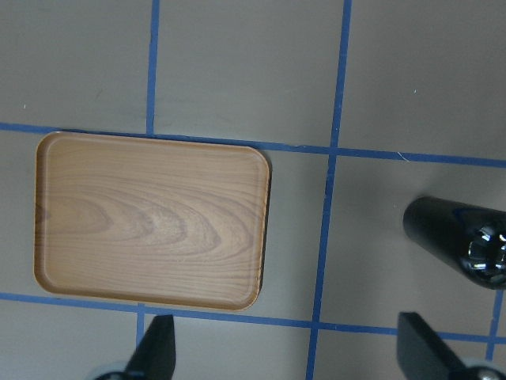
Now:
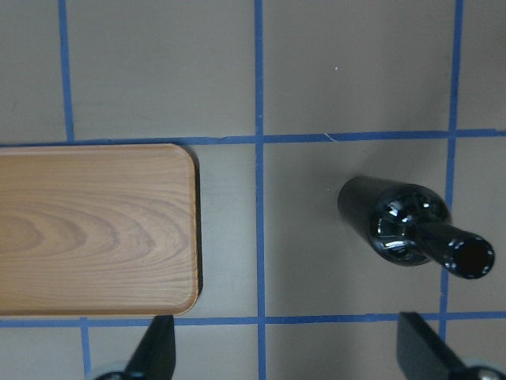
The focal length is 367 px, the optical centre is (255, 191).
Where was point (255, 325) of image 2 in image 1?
[309, 329]
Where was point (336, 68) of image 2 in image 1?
[414, 91]
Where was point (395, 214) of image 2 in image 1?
[488, 239]
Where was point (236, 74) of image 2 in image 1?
[319, 86]
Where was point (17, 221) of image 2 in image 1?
[90, 205]
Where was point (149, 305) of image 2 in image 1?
[208, 299]
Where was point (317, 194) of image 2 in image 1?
[383, 209]
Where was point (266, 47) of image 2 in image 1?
[350, 62]
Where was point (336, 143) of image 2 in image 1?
[407, 162]
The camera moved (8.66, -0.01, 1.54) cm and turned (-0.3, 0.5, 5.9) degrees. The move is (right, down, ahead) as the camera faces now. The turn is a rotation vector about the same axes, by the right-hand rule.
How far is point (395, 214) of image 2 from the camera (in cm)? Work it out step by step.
Same point in image 1: (488, 239)
Lens distortion: small
With the camera's turn undone = (488, 239) rotated by (0.3, -0.5, -5.9) degrees = (487, 213)
Disparity in x = 487 − 395 = 92 px
Pixels from centre = 487 − 255 = 232 px
Depth = (focal length × move right − pixels from centre × move ahead) ÷ disparity = (367 × 8.66 − 232 × 1.54) ÷ 92 = (3178.22 − 357.28) ÷ 92 = 2820.94 ÷ 92 = 30.7 cm
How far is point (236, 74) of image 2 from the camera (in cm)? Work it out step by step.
Same point in image 1: (319, 86)
Lens distortion: small
With the camera's turn undone = (319, 86) rotated by (0.3, -0.5, -5.9) degrees = (305, 78)
Disparity in x = 305 − 236 = 69 px
Pixels from centre = 305 − 255 = 50 px
Depth = (focal length × move right − pixels from centre × move ahead) ÷ disparity = (367 × 8.66 − 50 × 1.54) ÷ 69 = (3178.22 − 77) ÷ 69 = 3101.22 ÷ 69 = 44.9 cm
